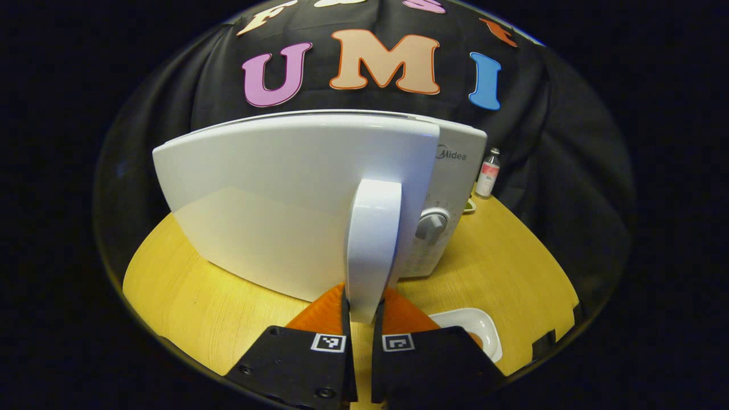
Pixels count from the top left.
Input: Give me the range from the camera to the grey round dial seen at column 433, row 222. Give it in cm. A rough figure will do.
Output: Estimated at 16cm.
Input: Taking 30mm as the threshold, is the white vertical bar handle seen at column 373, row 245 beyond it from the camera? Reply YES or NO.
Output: YES.
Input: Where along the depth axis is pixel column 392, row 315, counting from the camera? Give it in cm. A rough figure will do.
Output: Close to 8cm.
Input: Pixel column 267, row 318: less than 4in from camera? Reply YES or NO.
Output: NO.
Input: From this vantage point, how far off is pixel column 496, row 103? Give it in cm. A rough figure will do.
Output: Close to 41cm.
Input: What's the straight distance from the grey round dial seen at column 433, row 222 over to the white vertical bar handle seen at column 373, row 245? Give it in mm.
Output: Straight line: 112mm.
